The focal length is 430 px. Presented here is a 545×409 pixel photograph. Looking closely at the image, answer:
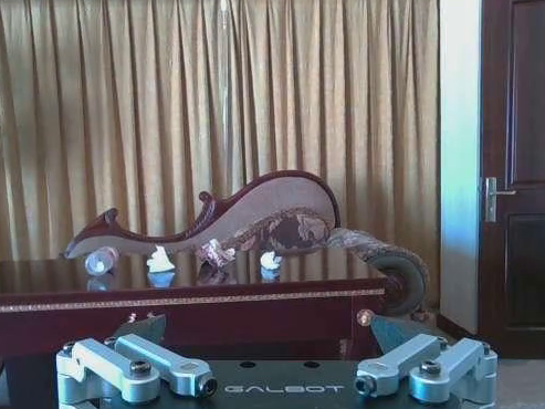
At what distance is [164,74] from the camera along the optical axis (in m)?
3.07

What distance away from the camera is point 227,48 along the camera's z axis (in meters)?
3.10

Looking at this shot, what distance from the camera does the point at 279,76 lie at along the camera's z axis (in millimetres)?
3183

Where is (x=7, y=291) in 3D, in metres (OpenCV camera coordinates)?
(-0.651, 0.213, 1.013)

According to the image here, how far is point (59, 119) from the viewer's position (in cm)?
301.0

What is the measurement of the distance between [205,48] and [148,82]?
0.47 metres

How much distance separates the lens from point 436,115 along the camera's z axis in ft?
10.75

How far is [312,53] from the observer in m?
3.20

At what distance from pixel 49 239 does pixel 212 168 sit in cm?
130.5

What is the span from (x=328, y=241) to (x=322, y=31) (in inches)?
66.07

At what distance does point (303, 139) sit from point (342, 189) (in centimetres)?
46.8

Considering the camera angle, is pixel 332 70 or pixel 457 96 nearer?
pixel 457 96

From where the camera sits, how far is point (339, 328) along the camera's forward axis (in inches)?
41.64

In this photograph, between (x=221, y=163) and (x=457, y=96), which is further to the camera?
(x=221, y=163)

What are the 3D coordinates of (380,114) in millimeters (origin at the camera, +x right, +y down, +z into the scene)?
(797, -663, 3272)

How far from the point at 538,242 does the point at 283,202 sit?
4.534ft

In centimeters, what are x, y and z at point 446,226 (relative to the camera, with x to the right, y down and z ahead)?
(110.1, 13.9, 280.4)

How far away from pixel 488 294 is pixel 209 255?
72.88 inches

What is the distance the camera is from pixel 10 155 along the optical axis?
2982 millimetres

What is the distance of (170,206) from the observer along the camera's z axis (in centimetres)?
313.6

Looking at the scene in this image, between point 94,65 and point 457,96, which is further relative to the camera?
point 94,65
